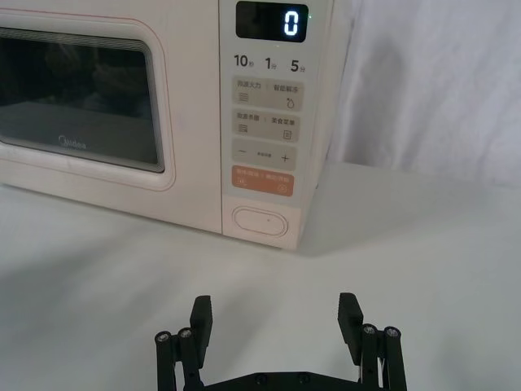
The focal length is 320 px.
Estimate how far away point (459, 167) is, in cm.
57.2
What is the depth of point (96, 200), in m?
0.377
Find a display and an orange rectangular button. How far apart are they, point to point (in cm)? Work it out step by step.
Display: at (261, 20), depth ~ 22.8 cm
Orange rectangular button: at (248, 178), depth ~ 29.8 cm
Offset in the image plane ~ 11.0 cm
Depth offset = 29.8 - 22.8 = 7.0 cm
Total distance = sqrt(offset in the image plane**2 + depth offset**2) = sqrt(11.0**2 + 7.0**2) = 13.0 cm
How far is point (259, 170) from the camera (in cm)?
29.0
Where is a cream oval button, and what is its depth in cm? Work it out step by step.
Position in the image: (256, 220)
Opposite edges: (233, 216), (287, 226)
Size in pixels = sqrt((287 - 233)**2 + (226 - 216)**2) = 55 px
Real size ~ 5.5 cm
Depth = focal length * real size / size in pixels = 320 * 5.5 / 55 = 32.0 cm
